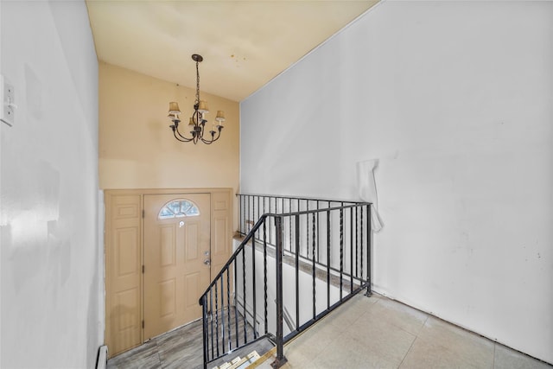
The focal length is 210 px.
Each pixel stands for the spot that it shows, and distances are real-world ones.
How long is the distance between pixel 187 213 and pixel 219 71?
228cm

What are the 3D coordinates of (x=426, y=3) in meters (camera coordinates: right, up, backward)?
(1.20, 1.45, -1.69)

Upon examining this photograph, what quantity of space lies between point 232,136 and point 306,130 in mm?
1819

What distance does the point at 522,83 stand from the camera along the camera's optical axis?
1304 millimetres

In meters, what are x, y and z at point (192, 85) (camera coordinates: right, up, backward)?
(-1.40, 1.63, -3.48)

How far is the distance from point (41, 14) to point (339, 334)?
7.84 feet

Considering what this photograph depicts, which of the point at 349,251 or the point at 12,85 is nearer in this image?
the point at 12,85

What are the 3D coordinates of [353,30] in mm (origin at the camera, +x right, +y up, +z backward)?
(807, 1604, -2191)

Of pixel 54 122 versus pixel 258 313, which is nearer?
pixel 54 122

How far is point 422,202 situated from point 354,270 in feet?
3.08

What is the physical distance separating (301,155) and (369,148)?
3.07 ft

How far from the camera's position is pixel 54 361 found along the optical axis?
3.32 ft

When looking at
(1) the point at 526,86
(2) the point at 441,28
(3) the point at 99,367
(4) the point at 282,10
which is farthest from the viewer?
(3) the point at 99,367

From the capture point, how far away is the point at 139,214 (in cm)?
310

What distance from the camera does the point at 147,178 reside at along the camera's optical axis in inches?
125

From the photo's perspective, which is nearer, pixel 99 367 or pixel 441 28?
pixel 441 28

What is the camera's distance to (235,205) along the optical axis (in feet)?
13.3

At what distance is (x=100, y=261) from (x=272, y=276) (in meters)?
2.28

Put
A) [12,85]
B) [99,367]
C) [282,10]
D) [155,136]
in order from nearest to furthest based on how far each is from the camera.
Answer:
[12,85], [282,10], [99,367], [155,136]

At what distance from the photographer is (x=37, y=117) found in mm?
877

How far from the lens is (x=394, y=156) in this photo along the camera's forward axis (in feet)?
6.16

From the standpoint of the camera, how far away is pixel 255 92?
3697 millimetres

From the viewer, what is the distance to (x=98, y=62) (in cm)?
282
